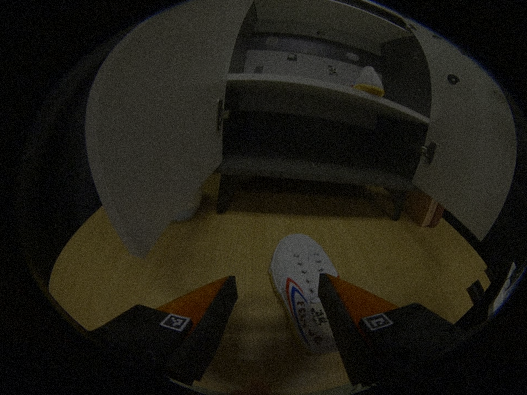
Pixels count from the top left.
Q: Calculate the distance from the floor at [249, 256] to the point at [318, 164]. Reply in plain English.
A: A straight line from the floor at [249, 256] to the point at [318, 164] would be 26.6 cm long.
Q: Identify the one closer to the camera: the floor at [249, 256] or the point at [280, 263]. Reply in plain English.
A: Of the floor at [249, 256] and the point at [280, 263], the lower depth value goes to the point at [280, 263].
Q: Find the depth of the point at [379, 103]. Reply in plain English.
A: Measured from the camera, the point at [379, 103] is 26.9 cm away.
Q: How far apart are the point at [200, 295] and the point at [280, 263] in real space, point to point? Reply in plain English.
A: The distance of the point at [200, 295] from the point at [280, 263] is about 14.4 cm.
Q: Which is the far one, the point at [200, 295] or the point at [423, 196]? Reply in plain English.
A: Looking at the point at [200, 295] and the point at [423, 196], the one further back is the point at [423, 196].
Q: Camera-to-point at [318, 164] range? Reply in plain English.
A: In this image, the depth of the point at [318, 164] is roughly 37.7 cm.
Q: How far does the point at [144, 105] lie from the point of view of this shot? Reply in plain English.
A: From the lens, the point at [144, 105] is about 9.9 cm away.
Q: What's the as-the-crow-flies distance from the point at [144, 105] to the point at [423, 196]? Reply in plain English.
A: Measured point to point, the point at [144, 105] and the point at [423, 196] are 63.0 cm apart.
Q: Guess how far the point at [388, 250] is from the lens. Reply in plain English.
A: The point at [388, 250] lies at roughly 28.8 cm from the camera.
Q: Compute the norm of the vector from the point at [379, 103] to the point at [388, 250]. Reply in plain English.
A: Between the point at [379, 103] and the point at [388, 250], the distance is 36.6 cm.
